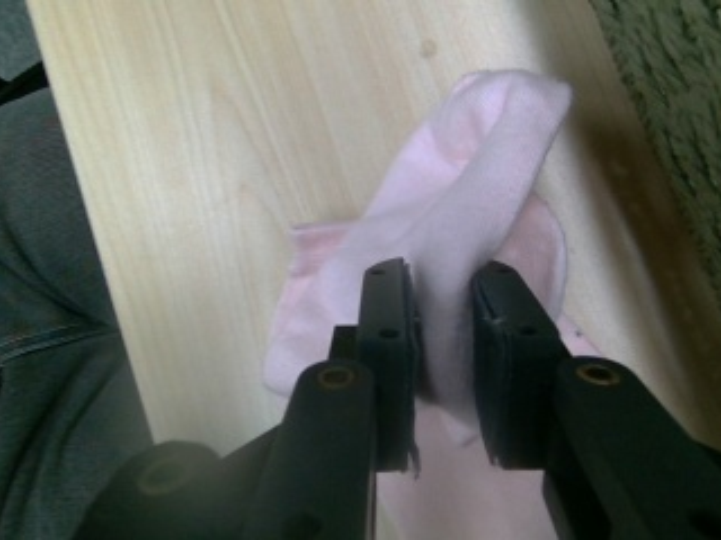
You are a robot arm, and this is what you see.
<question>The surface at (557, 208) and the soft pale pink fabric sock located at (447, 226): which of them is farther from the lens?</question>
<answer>surface at (557, 208)</answer>
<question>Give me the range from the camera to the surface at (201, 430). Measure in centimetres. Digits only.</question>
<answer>18.8</answer>
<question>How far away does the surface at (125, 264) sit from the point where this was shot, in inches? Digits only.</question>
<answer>7.9</answer>
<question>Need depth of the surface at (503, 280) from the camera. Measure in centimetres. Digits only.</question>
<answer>9.5</answer>
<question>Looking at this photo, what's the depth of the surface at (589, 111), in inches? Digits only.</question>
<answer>5.8</answer>
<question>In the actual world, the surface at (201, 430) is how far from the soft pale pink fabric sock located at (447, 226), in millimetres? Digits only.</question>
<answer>134</answer>
